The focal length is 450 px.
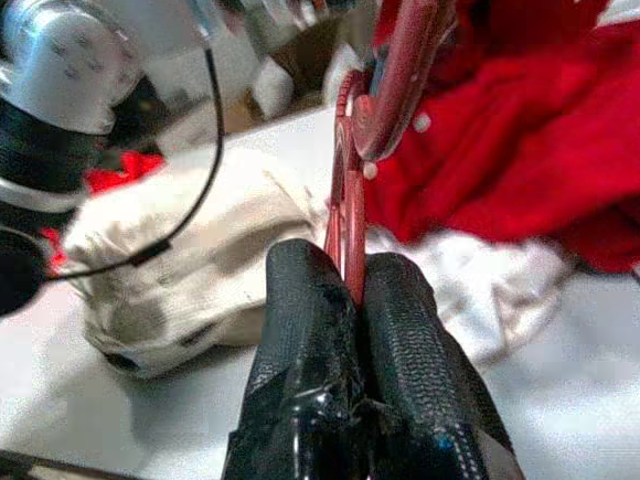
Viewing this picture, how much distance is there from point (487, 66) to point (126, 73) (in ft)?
0.708

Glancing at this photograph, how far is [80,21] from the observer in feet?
0.730

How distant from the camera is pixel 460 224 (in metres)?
0.276

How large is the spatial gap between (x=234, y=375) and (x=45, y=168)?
7.09 inches

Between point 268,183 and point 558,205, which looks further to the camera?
point 268,183

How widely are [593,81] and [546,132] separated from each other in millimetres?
34

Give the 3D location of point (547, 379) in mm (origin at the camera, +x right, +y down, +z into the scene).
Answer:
(112, 69, 221)

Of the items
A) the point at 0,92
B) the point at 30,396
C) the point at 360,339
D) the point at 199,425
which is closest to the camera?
the point at 360,339

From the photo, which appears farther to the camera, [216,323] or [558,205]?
[216,323]

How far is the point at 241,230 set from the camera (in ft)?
1.234

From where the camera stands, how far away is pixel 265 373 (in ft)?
0.204

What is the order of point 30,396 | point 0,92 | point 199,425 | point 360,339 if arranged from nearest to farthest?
point 360,339, point 0,92, point 199,425, point 30,396

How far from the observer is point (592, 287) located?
0.254 m

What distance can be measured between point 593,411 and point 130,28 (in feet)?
0.984

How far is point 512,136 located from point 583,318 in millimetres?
108

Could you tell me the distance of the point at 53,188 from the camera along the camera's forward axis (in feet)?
0.859

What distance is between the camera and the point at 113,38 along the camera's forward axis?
23.6cm

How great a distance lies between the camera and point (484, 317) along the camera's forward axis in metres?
0.242

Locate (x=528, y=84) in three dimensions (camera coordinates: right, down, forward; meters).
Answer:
(0.118, -0.089, 0.253)

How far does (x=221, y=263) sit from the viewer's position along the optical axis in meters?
0.373

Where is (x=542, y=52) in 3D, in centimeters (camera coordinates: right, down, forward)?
(12.8, -10.8, 25.5)

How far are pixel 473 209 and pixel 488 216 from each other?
11 millimetres
